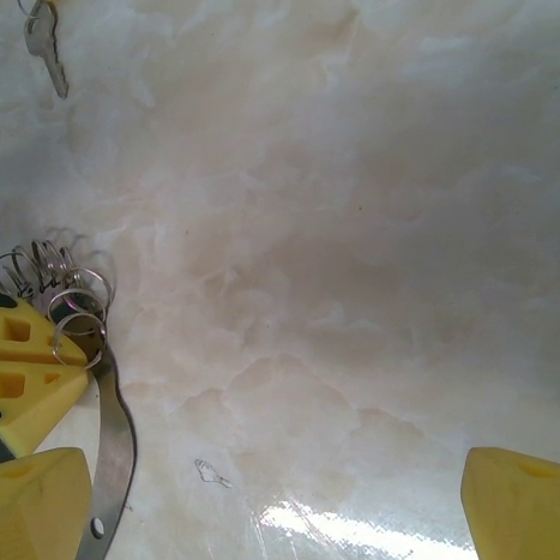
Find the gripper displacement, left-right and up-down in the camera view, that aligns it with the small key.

Left by 4.5 inches, then up by 3.6 inches

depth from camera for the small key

9.0 inches

